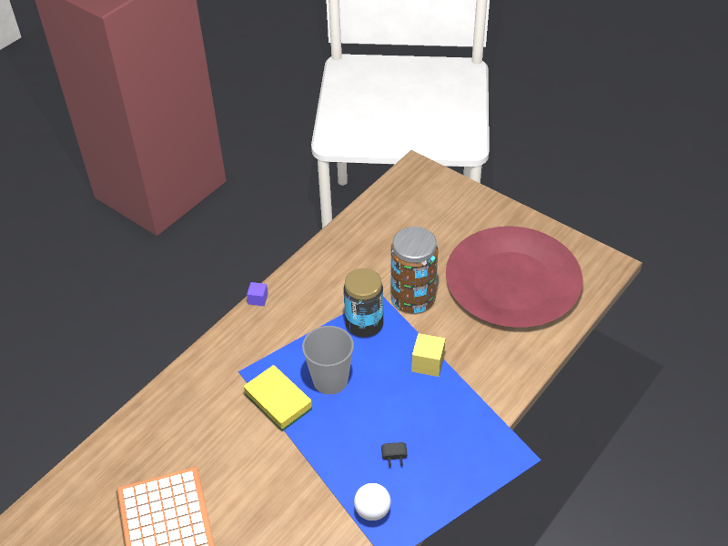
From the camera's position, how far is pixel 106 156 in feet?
9.178

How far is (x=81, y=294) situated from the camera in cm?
276.4

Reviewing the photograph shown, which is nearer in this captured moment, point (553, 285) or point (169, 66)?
point (553, 285)

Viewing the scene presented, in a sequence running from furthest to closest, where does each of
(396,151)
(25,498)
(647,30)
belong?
(647,30)
(396,151)
(25,498)

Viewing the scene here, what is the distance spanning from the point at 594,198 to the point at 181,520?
1.839 metres

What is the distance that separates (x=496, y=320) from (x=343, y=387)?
0.306 m

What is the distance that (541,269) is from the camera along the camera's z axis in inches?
74.54

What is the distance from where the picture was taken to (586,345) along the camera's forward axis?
8.563 ft

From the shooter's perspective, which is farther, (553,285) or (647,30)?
(647,30)

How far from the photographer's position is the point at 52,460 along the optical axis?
2407 millimetres

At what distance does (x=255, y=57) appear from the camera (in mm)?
3491

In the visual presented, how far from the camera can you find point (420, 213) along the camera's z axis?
2.008 meters

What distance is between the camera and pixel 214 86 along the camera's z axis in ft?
11.101

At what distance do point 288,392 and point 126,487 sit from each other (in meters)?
0.301

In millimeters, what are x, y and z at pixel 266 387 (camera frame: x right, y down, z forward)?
(-166, 194, 1692)

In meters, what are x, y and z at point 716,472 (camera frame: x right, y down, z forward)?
(0.831, 0.471, 2.348)

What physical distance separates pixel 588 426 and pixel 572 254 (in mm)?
701
